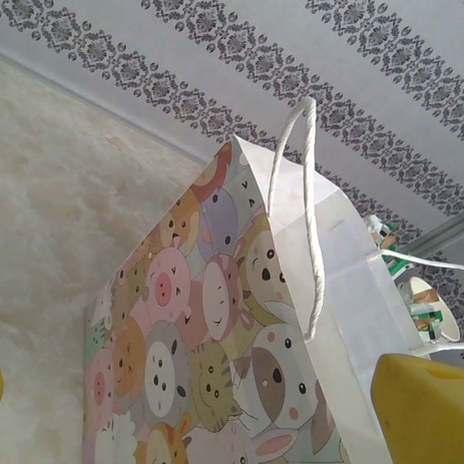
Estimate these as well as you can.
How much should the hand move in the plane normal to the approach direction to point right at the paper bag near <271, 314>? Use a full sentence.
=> The sideways and vertical offset from the gripper's axis to the paper bag near <271, 314> is 4.3 cm right and 5.7 cm down.
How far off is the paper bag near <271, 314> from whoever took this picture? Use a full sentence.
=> From the lens, the paper bag near <271, 314> is about 20.1 cm away.
